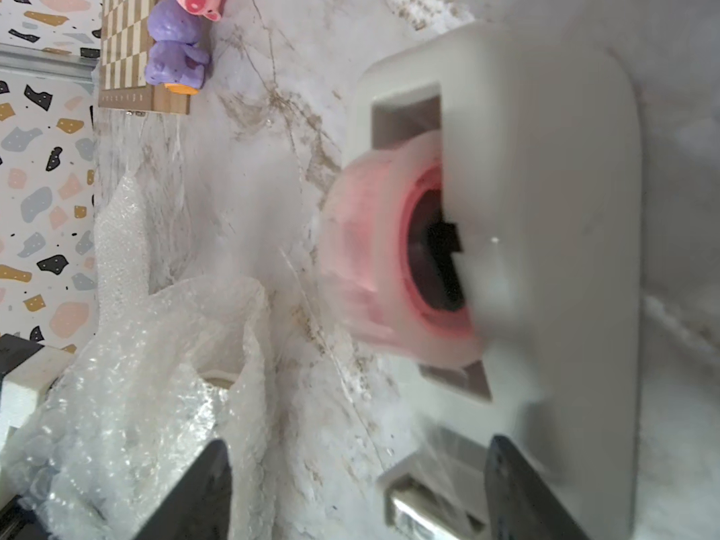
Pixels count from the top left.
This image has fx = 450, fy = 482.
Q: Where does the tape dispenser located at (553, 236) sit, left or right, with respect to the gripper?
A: Right, no doubt.
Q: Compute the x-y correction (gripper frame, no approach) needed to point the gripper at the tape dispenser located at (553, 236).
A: Move 0.037 metres to the right and 0.044 metres up.
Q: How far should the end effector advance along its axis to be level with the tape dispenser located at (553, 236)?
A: The tape dispenser located at (553, 236): 0.014 metres.
